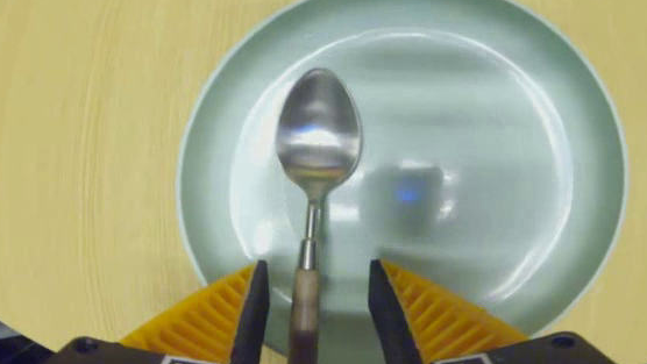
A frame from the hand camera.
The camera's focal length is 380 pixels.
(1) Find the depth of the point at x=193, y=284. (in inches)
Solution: 7 inches
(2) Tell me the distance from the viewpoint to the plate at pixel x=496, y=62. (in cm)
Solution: 16 centimeters
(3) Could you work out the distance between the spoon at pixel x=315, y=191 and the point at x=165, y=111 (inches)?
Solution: 4 inches
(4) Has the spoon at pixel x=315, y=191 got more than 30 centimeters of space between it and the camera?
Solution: no
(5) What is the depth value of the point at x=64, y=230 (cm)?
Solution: 19 centimeters
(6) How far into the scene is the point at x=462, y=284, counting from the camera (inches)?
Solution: 6 inches
